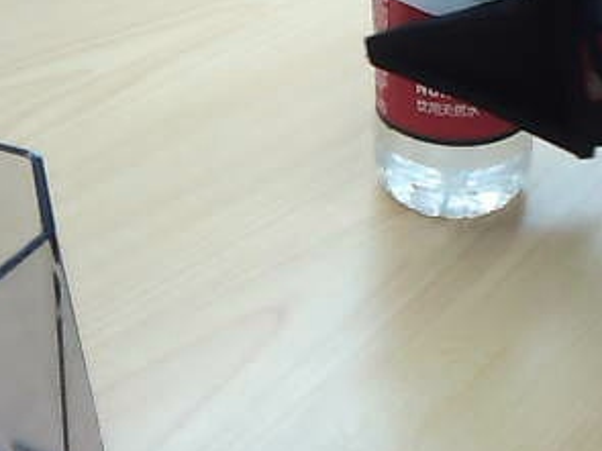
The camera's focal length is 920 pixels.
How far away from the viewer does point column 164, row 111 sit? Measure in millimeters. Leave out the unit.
441
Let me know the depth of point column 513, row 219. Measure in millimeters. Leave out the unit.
358
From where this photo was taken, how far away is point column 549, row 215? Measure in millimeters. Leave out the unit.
359
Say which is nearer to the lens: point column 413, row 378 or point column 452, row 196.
point column 413, row 378
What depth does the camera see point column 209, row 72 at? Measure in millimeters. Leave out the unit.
471
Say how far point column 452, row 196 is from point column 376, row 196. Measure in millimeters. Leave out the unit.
36
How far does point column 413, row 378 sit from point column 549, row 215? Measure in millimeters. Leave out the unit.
102
